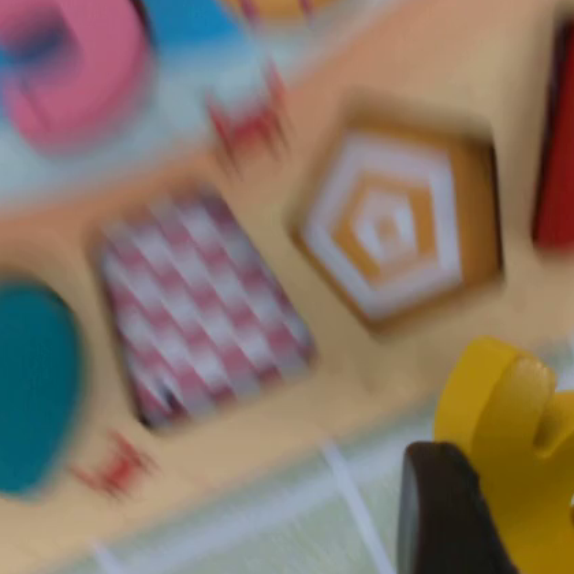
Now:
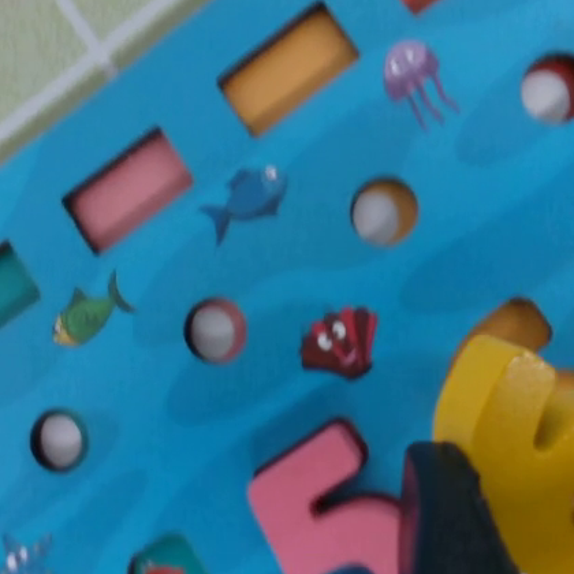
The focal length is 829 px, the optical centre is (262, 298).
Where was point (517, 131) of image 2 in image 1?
out of view
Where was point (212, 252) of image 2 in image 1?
out of view
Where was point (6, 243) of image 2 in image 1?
out of view
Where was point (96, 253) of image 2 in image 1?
out of view
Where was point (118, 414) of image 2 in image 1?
out of view
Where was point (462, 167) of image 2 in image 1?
out of view
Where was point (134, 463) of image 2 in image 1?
out of view
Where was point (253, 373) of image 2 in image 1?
out of view
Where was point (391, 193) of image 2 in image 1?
out of view
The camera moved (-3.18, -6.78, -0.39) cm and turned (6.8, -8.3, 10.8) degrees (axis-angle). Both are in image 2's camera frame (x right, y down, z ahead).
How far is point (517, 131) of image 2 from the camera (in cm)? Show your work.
Same point in image 1: out of view, so can't triangulate
Depth ≈ 14.5 cm
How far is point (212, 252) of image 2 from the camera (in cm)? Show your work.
Same point in image 1: out of view, so can't triangulate
Depth ≈ 15.4 cm
